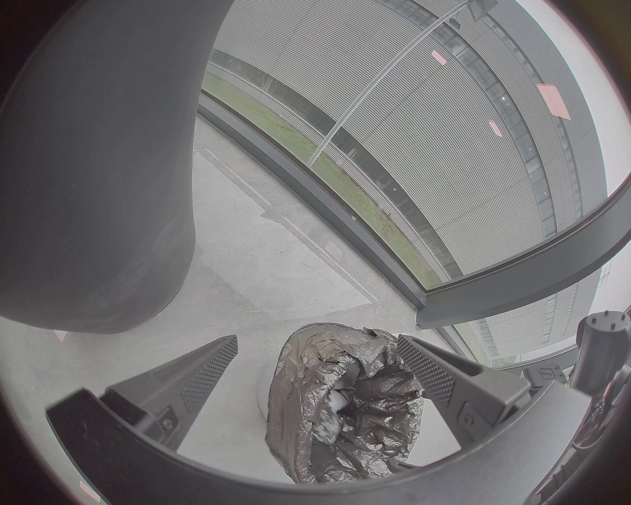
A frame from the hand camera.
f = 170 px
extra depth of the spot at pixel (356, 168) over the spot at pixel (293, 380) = 35.5 centimetres
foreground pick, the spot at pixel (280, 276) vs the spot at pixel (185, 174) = The spot at pixel (185, 174)
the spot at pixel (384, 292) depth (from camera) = 57.7 centimetres
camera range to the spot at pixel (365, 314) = 49.4 centimetres
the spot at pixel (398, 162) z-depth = 44.1 centimetres
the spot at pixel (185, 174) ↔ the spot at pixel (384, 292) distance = 61.8 centimetres
